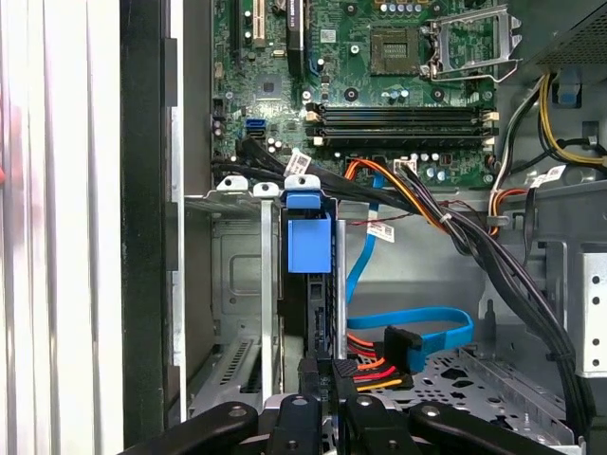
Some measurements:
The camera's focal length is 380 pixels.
Input: As seen in the photo, which lies farther from the camera: the black case wall at x=143, y=238 or the spot at pixel x=455, y=176?
Output: The spot at pixel x=455, y=176
Input: As seen in the photo, which lies farther from the camera: the spot at pixel x=117, y=342 or the spot at pixel x=264, y=373?
Output: The spot at pixel x=117, y=342
Input: How far off is the spot at pixel x=406, y=302 from whoever took this picture, in inches?
Output: Around 13.7in
Input: From the camera, how far is the spot at pixel x=39, y=359, in inches?
Output: Around 13.6in
Input: The spot at pixel x=18, y=233 — depth, in inches?
Output: Around 13.7in
Input: How far does the spot at pixel x=587, y=153 lie from the point of view of this shot, in inches?
Output: Around 13.2in
Input: distance the black case wall at x=143, y=238 and the spot at pixel x=264, y=373
(in inches)
Output: Around 3.5in
